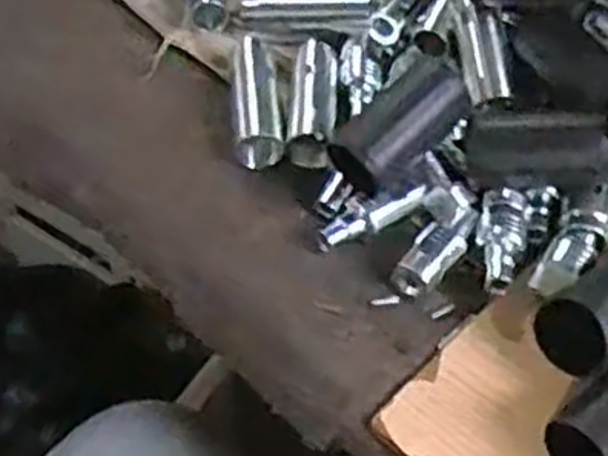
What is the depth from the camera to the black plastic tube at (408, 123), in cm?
41.5
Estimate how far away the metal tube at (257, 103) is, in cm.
46.3
